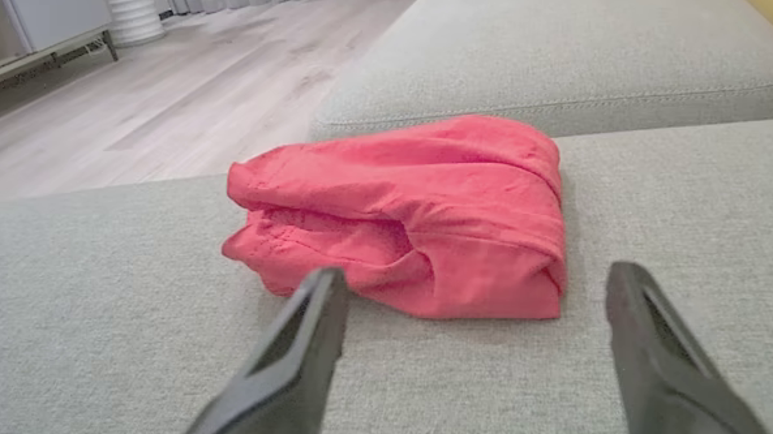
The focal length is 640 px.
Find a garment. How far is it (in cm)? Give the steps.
Location: (417, 206)
Edge pixels: (248, 217), (562, 217)
Size in the image = 562 − 248 = 314 px
Real size ≈ 14.0 cm
Depth = focal length × real size ÷ size in the image = 640 × 14.0 ÷ 314 = 28.5 cm
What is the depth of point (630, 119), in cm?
63.6
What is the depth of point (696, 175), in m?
0.36
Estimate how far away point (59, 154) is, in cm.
184.8
